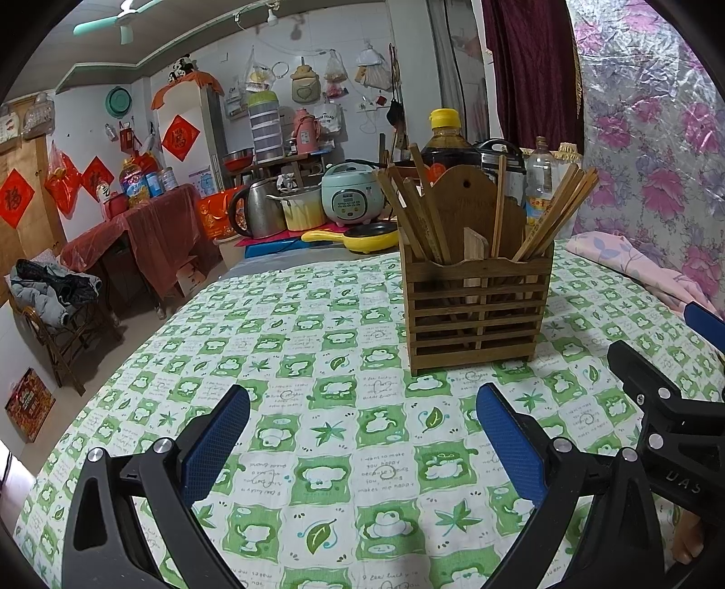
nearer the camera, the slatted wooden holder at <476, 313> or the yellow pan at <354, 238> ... The slatted wooden holder.
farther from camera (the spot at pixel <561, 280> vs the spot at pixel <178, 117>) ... The spot at pixel <178, 117>.
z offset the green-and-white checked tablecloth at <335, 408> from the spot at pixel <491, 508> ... 4.2 inches.
